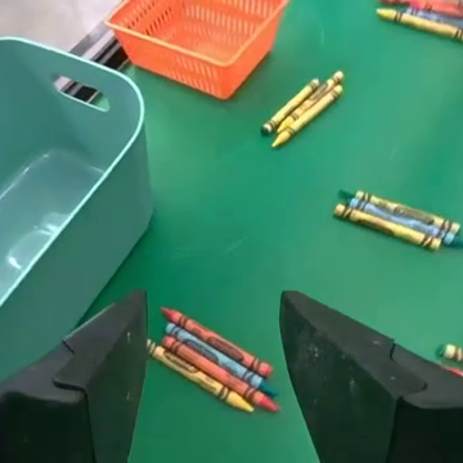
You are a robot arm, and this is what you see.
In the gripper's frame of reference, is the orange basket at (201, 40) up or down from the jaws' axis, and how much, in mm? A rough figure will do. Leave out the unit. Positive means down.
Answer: -101
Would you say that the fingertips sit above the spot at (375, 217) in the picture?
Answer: No.
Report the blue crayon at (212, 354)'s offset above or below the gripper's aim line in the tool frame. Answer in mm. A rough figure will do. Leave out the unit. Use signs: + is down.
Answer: 125
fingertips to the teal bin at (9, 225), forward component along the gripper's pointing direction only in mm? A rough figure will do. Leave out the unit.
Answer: 264
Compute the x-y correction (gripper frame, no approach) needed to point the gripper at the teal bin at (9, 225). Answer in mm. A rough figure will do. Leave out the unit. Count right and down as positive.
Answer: (-165, 66)
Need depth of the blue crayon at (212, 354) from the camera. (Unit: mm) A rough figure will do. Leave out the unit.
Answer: 296
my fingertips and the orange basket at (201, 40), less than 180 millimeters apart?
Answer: No.
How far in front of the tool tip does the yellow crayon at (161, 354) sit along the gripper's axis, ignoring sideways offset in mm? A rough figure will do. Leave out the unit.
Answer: 158
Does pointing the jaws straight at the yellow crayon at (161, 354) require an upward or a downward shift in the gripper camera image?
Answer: down
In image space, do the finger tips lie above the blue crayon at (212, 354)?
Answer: Yes.
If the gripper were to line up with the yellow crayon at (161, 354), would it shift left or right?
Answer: left
